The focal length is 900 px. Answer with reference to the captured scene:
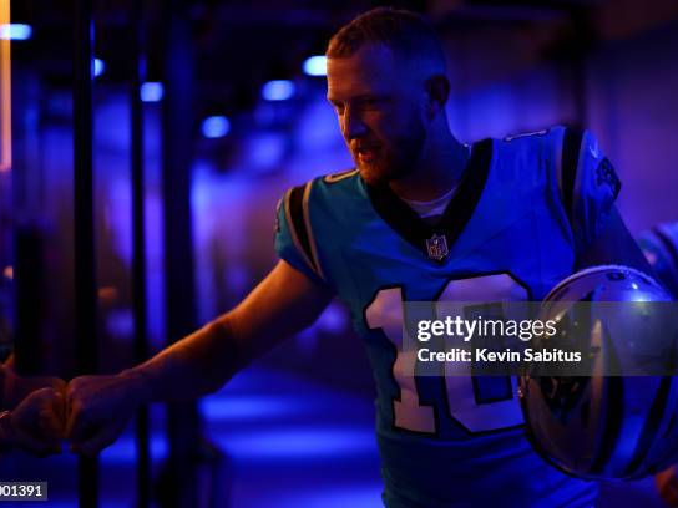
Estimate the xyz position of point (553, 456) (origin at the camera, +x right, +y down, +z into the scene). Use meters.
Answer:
(0.28, 0.27, 1.19)

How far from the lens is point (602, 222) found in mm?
1437

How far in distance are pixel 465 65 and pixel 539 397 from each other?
608cm

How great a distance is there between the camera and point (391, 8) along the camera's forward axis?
1723mm

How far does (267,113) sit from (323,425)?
4.97 m

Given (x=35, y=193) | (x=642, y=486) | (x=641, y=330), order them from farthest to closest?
1. (x=35, y=193)
2. (x=642, y=486)
3. (x=641, y=330)

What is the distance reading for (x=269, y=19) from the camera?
748 centimetres

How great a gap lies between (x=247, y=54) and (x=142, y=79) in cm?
805

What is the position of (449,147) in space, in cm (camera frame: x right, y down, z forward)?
(19, -18, 153)

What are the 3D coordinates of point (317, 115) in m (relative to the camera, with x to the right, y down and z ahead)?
(-0.24, -1.51, 9.77)

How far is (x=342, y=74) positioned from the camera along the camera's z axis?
1.45m

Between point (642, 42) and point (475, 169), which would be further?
point (642, 42)

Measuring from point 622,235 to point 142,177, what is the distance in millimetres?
1032

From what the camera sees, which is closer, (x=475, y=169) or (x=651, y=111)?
(x=475, y=169)

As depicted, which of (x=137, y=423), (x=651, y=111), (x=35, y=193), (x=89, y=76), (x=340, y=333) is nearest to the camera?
(x=89, y=76)

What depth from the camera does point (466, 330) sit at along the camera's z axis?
148cm

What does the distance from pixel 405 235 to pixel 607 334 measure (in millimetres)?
461

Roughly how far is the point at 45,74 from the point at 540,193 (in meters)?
7.03

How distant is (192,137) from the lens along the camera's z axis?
4.58 meters

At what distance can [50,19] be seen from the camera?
687 cm

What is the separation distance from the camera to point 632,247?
1.40 m

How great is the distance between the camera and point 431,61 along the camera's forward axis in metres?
1.49

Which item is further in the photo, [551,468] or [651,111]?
[651,111]
